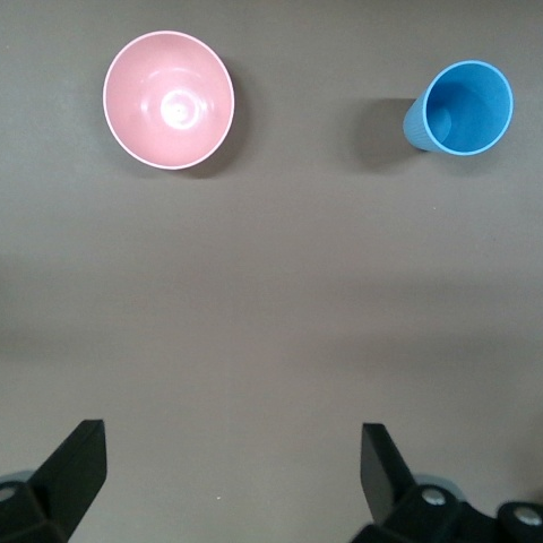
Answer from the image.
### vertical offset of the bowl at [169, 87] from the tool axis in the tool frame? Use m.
up 0.227 metres

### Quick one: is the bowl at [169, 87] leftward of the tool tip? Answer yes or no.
yes

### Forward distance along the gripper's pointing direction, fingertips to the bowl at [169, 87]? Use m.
about 0.350 metres

